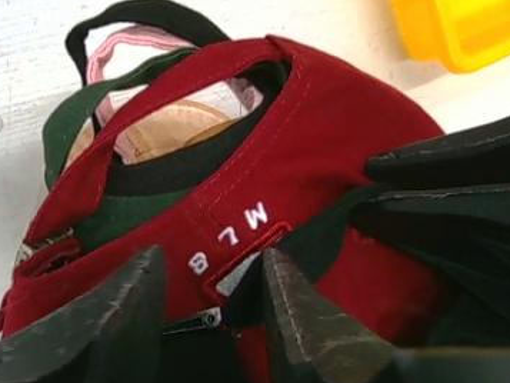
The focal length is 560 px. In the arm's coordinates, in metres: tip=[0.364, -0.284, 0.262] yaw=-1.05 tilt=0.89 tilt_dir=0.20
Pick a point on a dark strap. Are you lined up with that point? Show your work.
Dark strap: pixel (159, 13)
Going straight down, the gripper lands at: (209, 260)
Error right in the picture ~ -0.002 m
Error up in the picture ~ 0.077 m
Picture right, in the arm's axes = (cos(yaw), sin(yaw)) = (cos(-1.05), sin(-1.05)) = (0.498, -0.867)
Picture up, in the arm's axes = (-sin(yaw), cos(yaw)) = (0.867, 0.498)
Move = error right * picture right + error up * picture up = -0.002 * (0.498, -0.867) + 0.077 * (0.867, 0.498) = (0.066, 0.040) m
Target = tip + move = (0.364, -0.284) + (0.066, 0.040) = (0.430, -0.244) m
Length of the move = sqrt(0.066**2 + 0.040**2) = 0.077 m
Lined up (within 0.02 m)? 0.077 >= 0.02, so no
